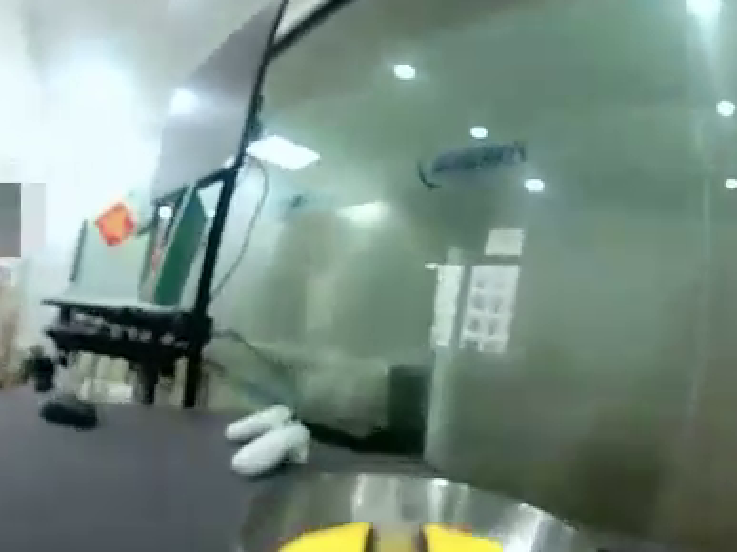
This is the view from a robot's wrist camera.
Let me know the depth of point column 254, row 332. -> ~116.5 centimetres
Let me know the depth of point column 98, row 86. -> ~290.7 centimetres
Let me know the depth of point column 732, row 379. -> ~30.2 centimetres
Let me know the depth of point column 288, row 463. -> ~48.4 centimetres
Let me know the depth of point column 338, row 505. -> ~23.0 centimetres
